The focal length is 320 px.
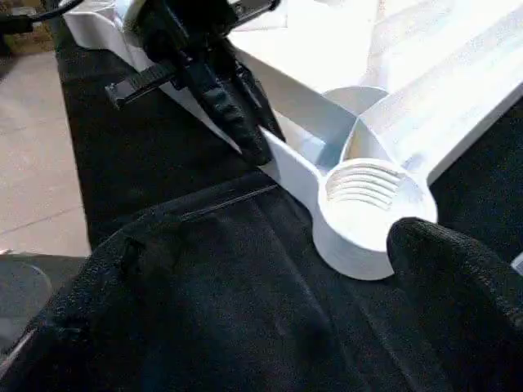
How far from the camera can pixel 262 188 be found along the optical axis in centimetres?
22.1

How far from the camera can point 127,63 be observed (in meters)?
0.33

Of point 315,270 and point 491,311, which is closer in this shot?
point 491,311

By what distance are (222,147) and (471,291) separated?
20.7 cm

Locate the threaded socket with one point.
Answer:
(368, 192)

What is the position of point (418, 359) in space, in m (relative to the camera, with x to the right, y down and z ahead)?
(0.076, 0.077, 0.153)

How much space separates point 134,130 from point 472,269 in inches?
9.94

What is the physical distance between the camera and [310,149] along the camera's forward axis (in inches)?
9.66

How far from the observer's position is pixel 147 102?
0.28 m

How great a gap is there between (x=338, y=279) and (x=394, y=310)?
3.2 cm

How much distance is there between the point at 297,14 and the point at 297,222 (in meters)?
0.29

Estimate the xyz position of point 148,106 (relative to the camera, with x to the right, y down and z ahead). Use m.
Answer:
(-0.096, -0.081, 0.281)

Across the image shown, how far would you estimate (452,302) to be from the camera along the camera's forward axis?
6.5 cm

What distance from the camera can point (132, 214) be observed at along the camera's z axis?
0.679ft

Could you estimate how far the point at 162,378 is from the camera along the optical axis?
14.9 centimetres

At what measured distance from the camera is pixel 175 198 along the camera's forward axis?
0.706ft

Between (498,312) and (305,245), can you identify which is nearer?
(498,312)

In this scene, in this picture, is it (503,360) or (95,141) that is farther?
(95,141)
